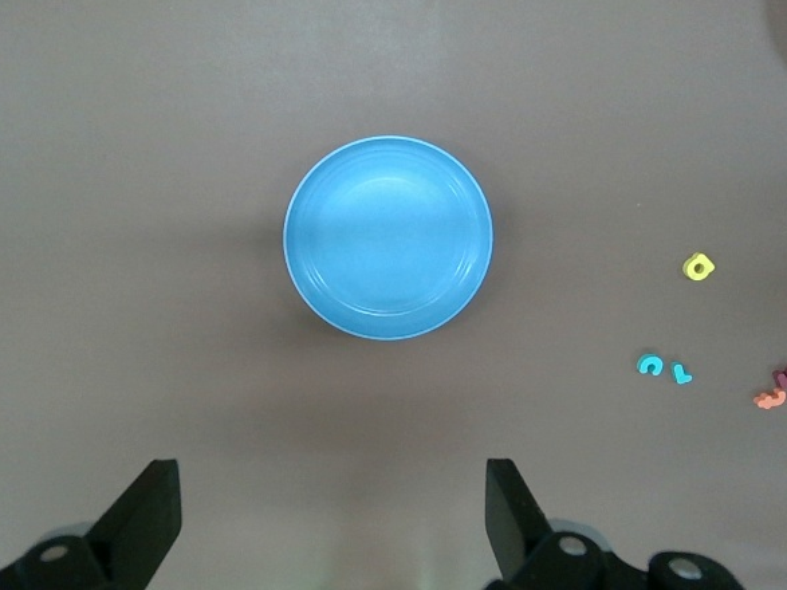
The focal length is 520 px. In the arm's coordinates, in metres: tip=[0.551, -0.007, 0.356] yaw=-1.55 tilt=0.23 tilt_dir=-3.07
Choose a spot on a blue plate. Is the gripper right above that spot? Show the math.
Blue plate: at (388, 228)
Spot straight below the gripper: (351, 224)
Error right in the image ~ 0.036 m
Error up in the image ~ -0.005 m
Image right, in the arm's axes = (cos(yaw), sin(yaw)) = (cos(-1.55), sin(-1.55)) = (0.021, -1.000)
Image up, in the arm's axes = (-sin(yaw), cos(yaw)) = (1.000, 0.021)
Move = error right * image right + error up * image up = 0.036 * (0.021, -1.000) + (-0.005) * (1.000, 0.021) = (-0.004, -0.036) m
Goal = tip + move = (0.551, -0.007) + (-0.004, -0.036) = (0.547, -0.043) m
Length of the move = sqrt((-0.004)**2 + (-0.036)**2) = 0.036 m
Lined up (within 0.02 m)? 0.036 >= 0.02, so no
